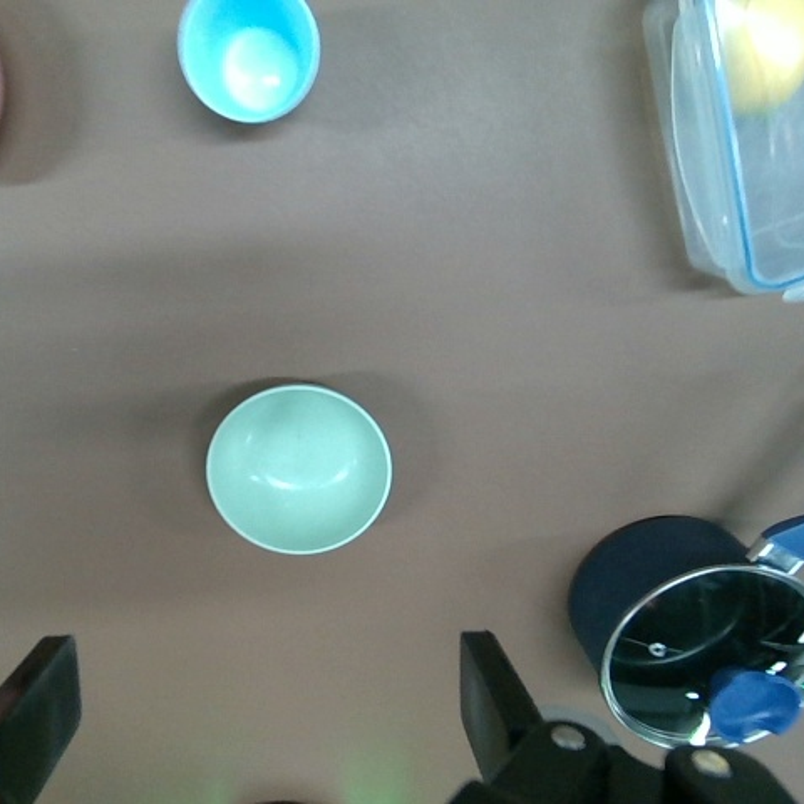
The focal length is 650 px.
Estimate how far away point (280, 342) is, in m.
0.488
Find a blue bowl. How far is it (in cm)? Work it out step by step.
Position in the image: (248, 51)
Edge pixels: (180, 61), (319, 61)
Size in pixels = 319 - 180 = 139 px
Physical size ≈ 8.4 cm
Depth = focal length · physical size / size in pixels = 650 · 8.4 / 139 = 39.3 cm
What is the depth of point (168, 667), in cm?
59.1
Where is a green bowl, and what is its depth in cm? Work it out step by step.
Position in the image: (300, 459)
Edge pixels: (206, 469), (391, 469)
Size in pixels = 391 - 206 = 185 px
Physical size ≈ 13.9 cm
Depth = focal length · physical size / size in pixels = 650 · 13.9 / 185 = 48.8 cm
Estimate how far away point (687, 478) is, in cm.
51.7
